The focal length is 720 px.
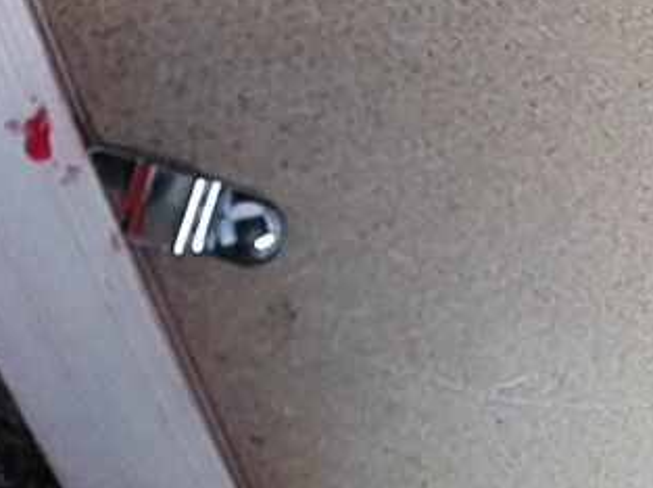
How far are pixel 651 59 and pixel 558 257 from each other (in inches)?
1.22

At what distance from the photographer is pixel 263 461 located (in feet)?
0.28

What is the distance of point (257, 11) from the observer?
0.08m

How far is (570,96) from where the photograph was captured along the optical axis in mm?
88

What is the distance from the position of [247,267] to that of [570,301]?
0.04 meters

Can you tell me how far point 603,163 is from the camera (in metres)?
0.09

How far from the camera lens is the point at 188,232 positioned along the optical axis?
0.08 m

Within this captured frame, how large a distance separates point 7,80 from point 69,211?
0.049ft

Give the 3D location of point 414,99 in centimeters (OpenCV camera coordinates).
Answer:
(1.0, -1.7, 8.3)

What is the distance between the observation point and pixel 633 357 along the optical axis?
0.319 ft

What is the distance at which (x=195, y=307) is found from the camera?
0.08 m

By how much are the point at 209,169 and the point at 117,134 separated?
0.01 metres

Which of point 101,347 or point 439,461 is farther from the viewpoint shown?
point 439,461

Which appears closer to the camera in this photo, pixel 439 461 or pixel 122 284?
pixel 122 284

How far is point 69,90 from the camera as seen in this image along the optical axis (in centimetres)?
7.2

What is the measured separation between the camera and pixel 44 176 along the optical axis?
6.7 centimetres

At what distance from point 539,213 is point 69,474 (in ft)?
0.21

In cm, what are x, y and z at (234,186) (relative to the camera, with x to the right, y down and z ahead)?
(-1.0, -0.6, 7.9)

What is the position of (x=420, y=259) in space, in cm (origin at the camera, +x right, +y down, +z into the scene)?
(1.1, 0.2, 8.6)

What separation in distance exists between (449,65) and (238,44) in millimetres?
25
